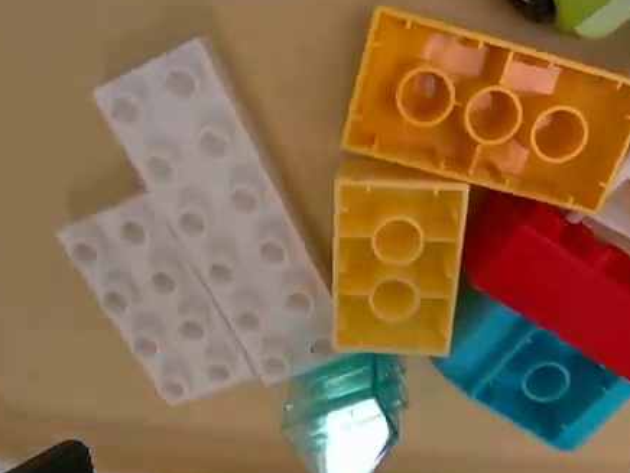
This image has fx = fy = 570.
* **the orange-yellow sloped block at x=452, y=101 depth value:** 13.2 cm.
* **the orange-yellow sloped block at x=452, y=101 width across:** 3.2 cm.
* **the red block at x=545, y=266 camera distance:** 14.1 cm.
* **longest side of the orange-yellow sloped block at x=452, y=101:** 6.5 cm.
